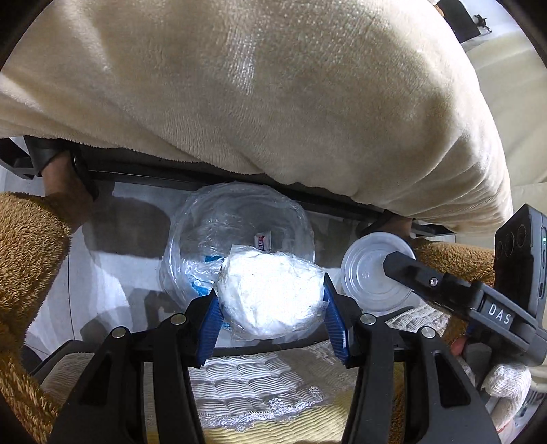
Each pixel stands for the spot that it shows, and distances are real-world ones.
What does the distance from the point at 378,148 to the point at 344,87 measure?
5.4 cm

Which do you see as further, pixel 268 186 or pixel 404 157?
pixel 268 186

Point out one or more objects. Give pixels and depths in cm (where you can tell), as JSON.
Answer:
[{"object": "cream fleece blanket", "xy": [273, 102], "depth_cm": 8.2}, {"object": "white quilted cushion", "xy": [259, 382], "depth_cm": 25.7}, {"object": "clear bag", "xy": [236, 235]}]

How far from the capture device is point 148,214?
390mm

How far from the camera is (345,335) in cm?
6.9

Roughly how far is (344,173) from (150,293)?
432 millimetres

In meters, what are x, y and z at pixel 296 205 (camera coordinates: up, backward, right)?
(0.039, -0.358, 0.038)

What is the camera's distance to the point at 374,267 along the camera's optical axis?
140mm

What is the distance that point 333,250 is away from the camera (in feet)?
1.91

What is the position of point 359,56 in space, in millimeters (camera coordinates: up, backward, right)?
(65, -55, 32)

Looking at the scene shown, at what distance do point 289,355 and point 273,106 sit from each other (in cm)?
40.3

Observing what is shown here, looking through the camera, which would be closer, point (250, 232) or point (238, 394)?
point (238, 394)

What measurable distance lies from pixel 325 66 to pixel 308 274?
9.5 cm

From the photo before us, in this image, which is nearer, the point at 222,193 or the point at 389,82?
the point at 389,82

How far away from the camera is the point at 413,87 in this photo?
0.06 metres

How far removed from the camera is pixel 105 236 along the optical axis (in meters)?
0.34

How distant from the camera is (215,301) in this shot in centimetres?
9.2

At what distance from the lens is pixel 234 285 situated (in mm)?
94
